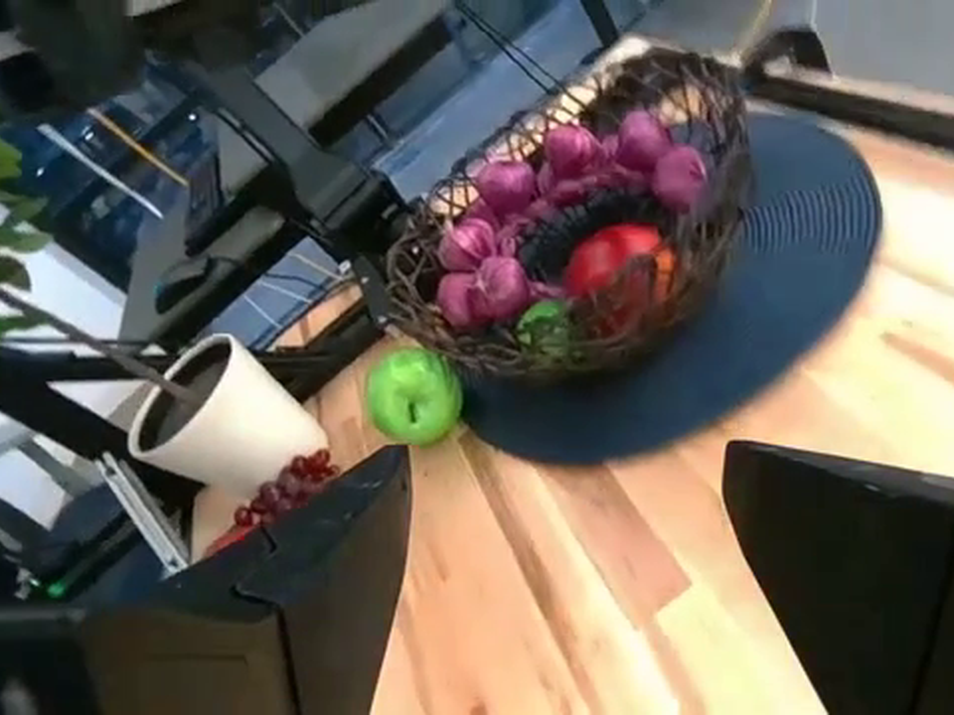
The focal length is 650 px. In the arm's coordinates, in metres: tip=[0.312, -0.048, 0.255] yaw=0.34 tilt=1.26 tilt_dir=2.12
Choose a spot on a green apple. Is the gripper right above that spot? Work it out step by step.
Green apple: at (543, 328)
Spot straight below the gripper: below the image
Offset right in the image ≈ -0.088 m
Offset up in the image ≈ 0.247 m
Image right, in the arm's axes = (cos(yaw), sin(yaw)) = (cos(0.34), sin(0.34)) = (0.943, 0.333)
Image up, in the arm's axes = (-sin(yaw), cos(yaw)) = (-0.333, 0.943)
Move = offset right * image right + offset up * image up = -0.088 * (0.943, 0.333) + 0.247 * (-0.333, 0.943) = (-0.165, 0.204) m
Goal = tip + move = (0.312, -0.048) + (-0.165, 0.204) = (0.147, 0.156) m
Length of the move = sqrt((-0.165)^2 + 0.204^2) = 0.262 m
Lined up (within 0.02 m)? 0.262 >= 0.02, so no
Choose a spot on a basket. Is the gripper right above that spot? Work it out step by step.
Basket: at (607, 342)
Spot straight below the gripper: below the image
Offset right in the image ≈ -0.059 m
Offset up in the image ≈ 0.249 m
Image right, in the arm's axes = (cos(yaw), sin(yaw)) = (cos(0.34), sin(0.34)) = (0.943, 0.333)
Image up, in the arm's axes = (-sin(yaw), cos(yaw)) = (-0.333, 0.943)
Move = offset right * image right + offset up * image up = -0.059 * (0.943, 0.333) + 0.249 * (-0.333, 0.943) = (-0.139, 0.215) m
Goal = tip + move = (0.312, -0.048) + (-0.139, 0.215) = (0.173, 0.167) m
Length of the move = sqrt((-0.139)^2 + 0.215^2) = 0.256 m
Lined up (within 0.02 m)? 0.256 >= 0.02, so no
